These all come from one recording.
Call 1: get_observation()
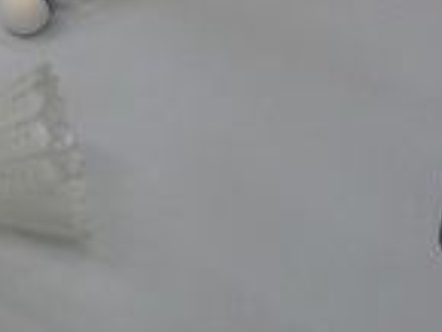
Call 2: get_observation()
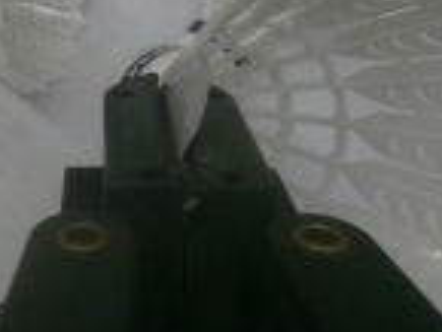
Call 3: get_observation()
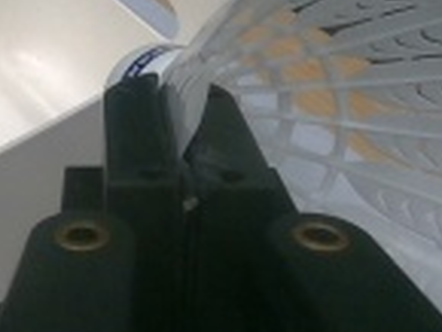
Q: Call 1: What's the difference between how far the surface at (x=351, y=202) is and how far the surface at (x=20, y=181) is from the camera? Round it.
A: 0.08 metres.
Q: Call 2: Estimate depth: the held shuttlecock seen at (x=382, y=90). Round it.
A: 0.15 metres.
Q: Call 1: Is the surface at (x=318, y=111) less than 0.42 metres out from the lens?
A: Yes.
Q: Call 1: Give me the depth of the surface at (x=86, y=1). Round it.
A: 0.35 metres.
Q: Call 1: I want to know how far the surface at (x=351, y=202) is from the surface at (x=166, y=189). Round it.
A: 0.08 metres.
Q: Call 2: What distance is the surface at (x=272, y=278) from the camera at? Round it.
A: 0.07 metres.
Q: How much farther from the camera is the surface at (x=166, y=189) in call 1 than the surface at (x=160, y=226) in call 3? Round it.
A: 0.19 metres.
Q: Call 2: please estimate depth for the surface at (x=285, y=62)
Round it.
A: 0.16 metres.
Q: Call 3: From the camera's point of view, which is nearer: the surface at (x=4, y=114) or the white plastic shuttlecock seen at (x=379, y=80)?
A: The white plastic shuttlecock seen at (x=379, y=80).
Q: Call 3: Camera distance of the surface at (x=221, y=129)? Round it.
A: 0.10 metres.
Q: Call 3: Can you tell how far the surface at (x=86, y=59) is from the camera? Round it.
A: 0.38 metres.
